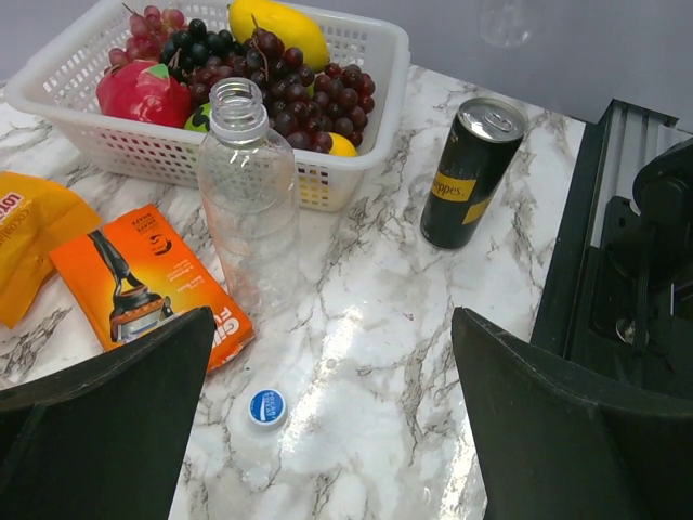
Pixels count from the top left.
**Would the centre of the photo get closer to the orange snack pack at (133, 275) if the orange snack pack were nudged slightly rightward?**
Yes

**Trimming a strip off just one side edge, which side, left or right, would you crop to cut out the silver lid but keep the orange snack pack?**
Right

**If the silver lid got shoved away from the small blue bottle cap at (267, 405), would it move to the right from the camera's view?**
Yes

